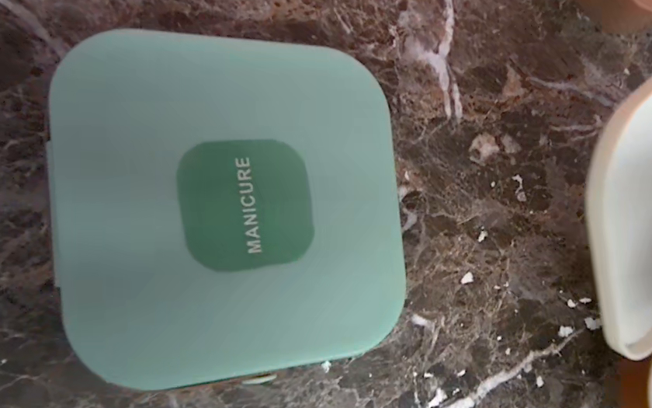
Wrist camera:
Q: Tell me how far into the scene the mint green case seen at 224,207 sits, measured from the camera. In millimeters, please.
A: 186
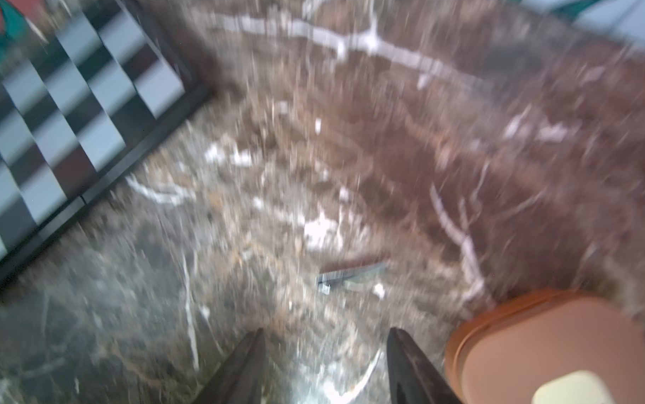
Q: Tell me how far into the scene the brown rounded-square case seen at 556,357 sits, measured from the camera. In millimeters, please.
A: 137
